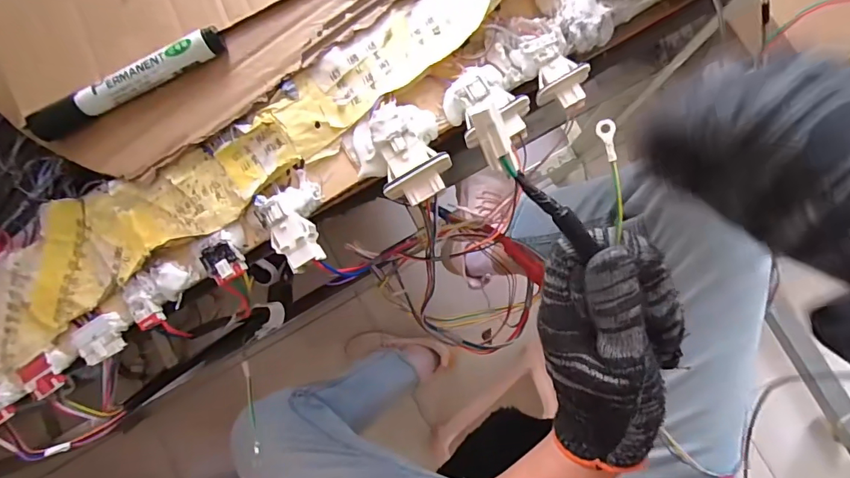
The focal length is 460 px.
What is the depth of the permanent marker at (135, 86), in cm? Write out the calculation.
Edges: (32, 134), (221, 37)
Real size across the line of sight ≈ 13.4 cm
Size in the image = √((221 − 32)² + (134 − 37)²) = 212 px
Distance from the camera = focal length × real size / size in the image = 460 × 13.4 / 212 = 29.1 cm
